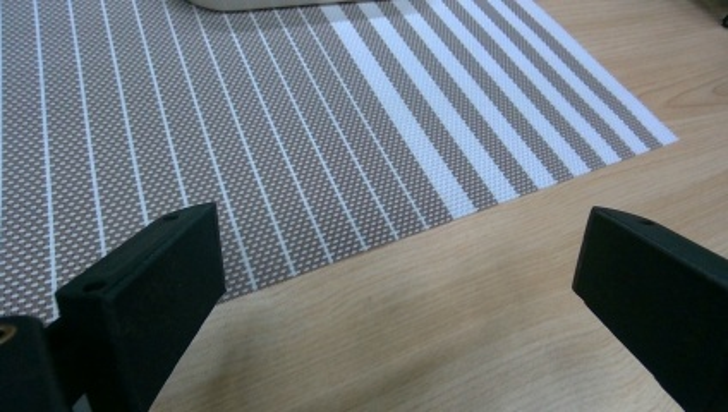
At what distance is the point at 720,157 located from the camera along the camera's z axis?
0.643 feet

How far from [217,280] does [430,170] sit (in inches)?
3.74

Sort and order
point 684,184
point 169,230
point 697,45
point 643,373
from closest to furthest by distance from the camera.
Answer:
point 169,230 → point 643,373 → point 684,184 → point 697,45

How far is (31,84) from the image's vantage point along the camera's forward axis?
14.0 centimetres

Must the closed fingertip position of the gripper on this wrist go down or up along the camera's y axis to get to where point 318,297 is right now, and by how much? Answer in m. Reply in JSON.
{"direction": "down", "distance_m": 0.022}

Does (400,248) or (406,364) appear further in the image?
(400,248)

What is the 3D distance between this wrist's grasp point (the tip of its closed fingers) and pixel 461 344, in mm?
42

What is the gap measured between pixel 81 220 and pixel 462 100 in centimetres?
16.2

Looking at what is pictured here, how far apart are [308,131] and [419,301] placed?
0.263ft

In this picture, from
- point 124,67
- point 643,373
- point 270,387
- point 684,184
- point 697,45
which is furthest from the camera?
point 697,45

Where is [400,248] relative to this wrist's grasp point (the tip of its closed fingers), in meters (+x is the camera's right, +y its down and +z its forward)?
(0.003, 0.008, 0.019)

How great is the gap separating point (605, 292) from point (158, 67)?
0.581ft

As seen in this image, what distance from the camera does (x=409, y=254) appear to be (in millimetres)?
130

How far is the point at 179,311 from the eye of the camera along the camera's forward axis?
7.3 centimetres

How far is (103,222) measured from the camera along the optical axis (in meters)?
0.117

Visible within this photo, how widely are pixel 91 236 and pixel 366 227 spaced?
8.7cm

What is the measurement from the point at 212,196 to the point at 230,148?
0.022m

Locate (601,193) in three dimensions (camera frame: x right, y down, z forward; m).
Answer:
(0.107, -0.006, 0.165)

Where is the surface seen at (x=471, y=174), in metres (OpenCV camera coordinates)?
(0.046, -0.013, 0.156)

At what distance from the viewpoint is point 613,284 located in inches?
3.23

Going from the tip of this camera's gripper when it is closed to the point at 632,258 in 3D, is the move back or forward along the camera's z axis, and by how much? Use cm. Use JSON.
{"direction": "back", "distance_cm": 3.6}

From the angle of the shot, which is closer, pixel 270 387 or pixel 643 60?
pixel 270 387

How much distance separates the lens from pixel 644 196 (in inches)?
6.64

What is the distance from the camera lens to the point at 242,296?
0.369 feet

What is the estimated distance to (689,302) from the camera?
65mm

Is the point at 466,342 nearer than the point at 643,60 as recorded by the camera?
Yes

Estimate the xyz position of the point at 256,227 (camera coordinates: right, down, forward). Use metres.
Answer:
(-0.036, 0.007, 0.125)
